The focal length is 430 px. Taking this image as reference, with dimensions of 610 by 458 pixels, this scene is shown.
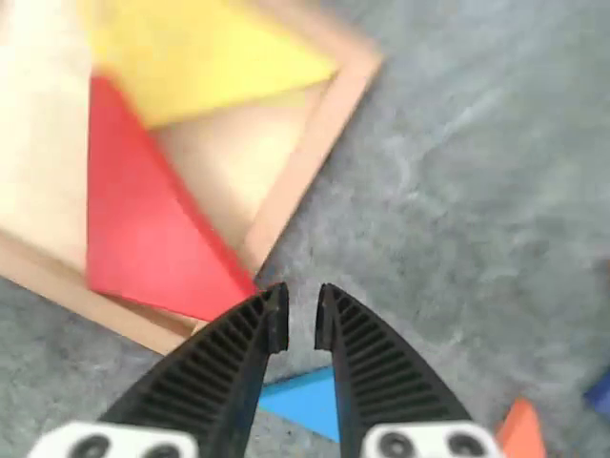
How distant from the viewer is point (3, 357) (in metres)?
0.161

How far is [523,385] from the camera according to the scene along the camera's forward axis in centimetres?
16.9

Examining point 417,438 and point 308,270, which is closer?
point 417,438

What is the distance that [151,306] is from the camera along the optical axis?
15.6 cm

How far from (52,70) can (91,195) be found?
4.2cm

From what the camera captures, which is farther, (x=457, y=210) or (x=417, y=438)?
(x=457, y=210)

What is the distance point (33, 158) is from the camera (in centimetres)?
14.3

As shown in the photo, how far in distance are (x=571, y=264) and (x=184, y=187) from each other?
0.140 metres

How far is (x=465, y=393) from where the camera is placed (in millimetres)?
169

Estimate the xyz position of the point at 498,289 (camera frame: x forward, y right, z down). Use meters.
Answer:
(0.159, 0.068, 0.022)

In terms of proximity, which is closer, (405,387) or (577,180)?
(405,387)

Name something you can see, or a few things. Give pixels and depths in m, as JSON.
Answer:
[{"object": "red triangle", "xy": [143, 230], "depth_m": 0.137}]

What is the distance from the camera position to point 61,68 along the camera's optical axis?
137mm

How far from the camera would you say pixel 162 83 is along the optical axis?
0.132 m

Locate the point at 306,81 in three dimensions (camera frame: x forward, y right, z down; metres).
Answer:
(0.133, -0.003, -0.046)

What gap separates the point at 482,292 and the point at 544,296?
0.023 metres

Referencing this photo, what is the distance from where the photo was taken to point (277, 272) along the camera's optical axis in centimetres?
15.6

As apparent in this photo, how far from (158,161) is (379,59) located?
0.246 ft
